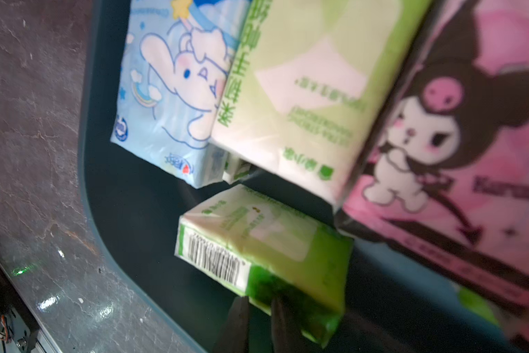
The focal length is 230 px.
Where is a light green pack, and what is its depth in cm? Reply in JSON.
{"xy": [259, 247], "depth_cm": 9.8}
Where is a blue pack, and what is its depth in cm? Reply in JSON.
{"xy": [188, 13], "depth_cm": 8.2}
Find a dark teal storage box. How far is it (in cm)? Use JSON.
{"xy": [404, 320], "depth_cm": 12.2}
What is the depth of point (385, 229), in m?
0.07
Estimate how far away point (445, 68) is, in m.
0.06
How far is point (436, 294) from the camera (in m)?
0.11
